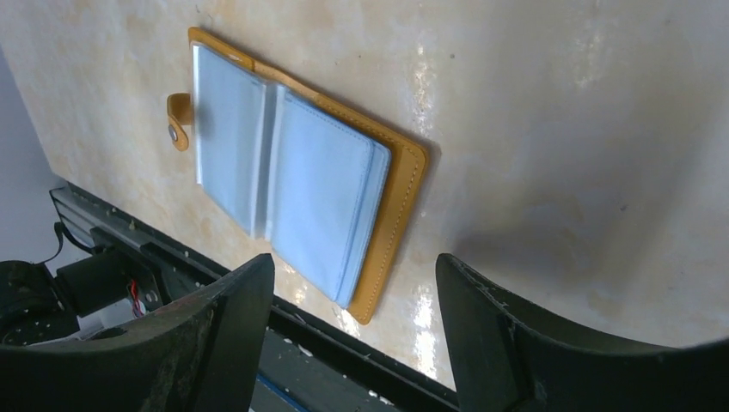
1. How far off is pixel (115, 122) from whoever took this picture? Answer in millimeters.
I'd estimate 334 mm.
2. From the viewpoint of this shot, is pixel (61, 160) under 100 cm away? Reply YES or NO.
YES.
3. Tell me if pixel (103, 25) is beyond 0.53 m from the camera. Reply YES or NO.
NO.
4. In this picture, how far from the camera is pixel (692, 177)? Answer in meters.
Looks like 0.094 m.
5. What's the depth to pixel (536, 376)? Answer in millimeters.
About 65 mm.
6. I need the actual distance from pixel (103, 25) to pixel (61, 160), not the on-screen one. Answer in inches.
Just about 12.9 in.
